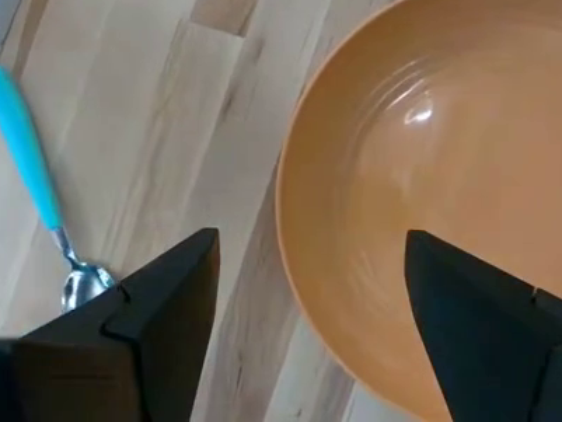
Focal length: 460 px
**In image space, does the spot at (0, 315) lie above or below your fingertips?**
below

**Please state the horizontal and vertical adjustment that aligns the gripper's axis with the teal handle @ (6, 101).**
0.19 metres left / 0.00 metres up

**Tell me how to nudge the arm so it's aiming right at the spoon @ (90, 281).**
0.13 metres left / 0.11 metres down

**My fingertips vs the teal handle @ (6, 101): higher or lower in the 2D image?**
lower

